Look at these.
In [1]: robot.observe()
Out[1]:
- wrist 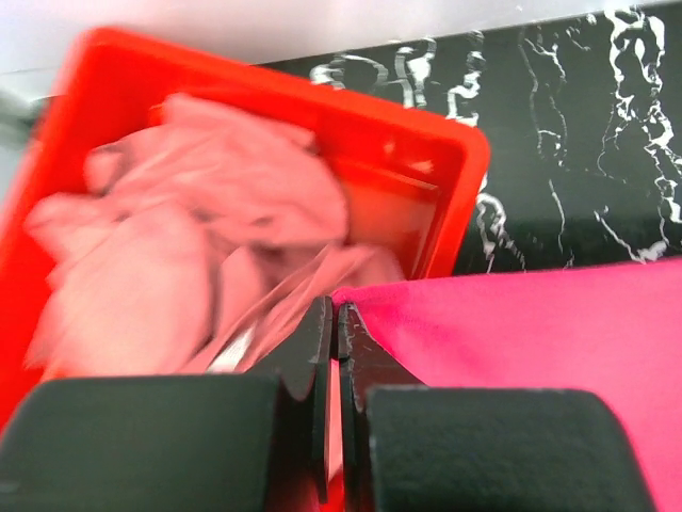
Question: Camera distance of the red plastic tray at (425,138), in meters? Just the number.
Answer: 0.251

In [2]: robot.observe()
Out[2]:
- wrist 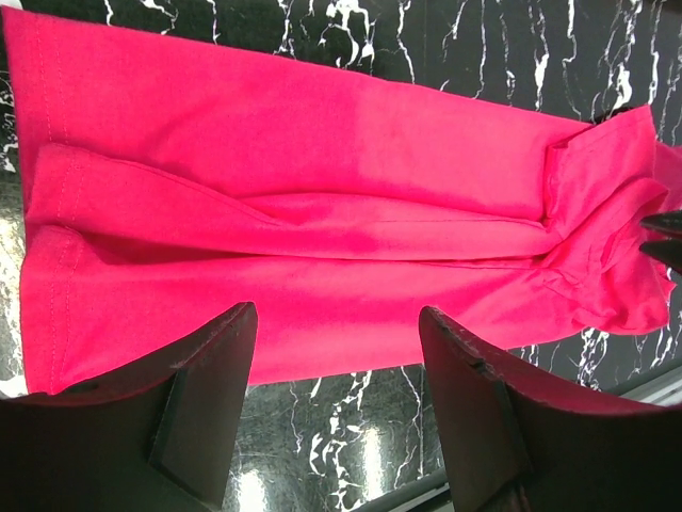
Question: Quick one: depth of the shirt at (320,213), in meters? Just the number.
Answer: 0.270

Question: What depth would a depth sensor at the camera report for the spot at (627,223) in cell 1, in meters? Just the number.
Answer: 0.295

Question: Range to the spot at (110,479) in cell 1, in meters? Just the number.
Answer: 0.030

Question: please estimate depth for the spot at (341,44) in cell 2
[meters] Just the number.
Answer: 0.270

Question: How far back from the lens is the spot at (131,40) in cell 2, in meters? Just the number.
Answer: 0.211

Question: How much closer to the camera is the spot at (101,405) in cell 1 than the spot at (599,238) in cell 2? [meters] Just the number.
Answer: 0.374

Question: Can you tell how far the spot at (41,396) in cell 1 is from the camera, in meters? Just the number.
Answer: 0.034

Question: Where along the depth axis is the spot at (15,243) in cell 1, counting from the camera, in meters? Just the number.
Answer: 0.282

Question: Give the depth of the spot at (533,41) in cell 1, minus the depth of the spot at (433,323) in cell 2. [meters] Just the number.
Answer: 0.194

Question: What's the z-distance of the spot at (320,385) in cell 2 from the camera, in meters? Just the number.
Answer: 0.311

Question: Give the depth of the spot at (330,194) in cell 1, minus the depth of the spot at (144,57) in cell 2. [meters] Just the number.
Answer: 0.093

